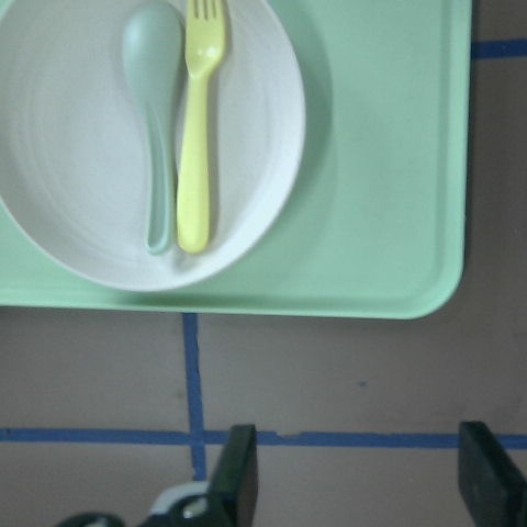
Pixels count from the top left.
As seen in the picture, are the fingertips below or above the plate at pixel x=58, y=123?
below
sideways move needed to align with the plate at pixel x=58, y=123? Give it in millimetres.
176 mm left
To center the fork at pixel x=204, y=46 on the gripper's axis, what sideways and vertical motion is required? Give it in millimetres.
80 mm left, then 171 mm up
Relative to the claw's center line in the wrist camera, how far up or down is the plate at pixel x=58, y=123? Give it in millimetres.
129 mm up
